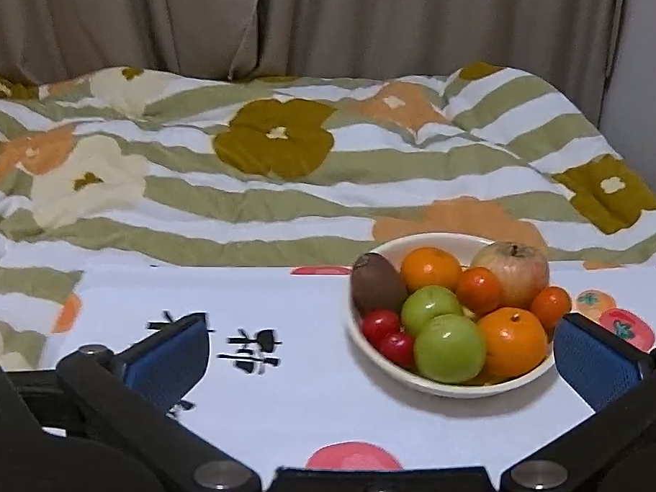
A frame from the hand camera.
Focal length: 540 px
**I'm trying to figure out if the brown kiwi seen at <378, 288> or the bowl seen at <446, 239> is closer to the camera. Which?**
the brown kiwi

**how wide would u say the brown kiwi seen at <378, 288> is
Spell it out.**
four centimetres

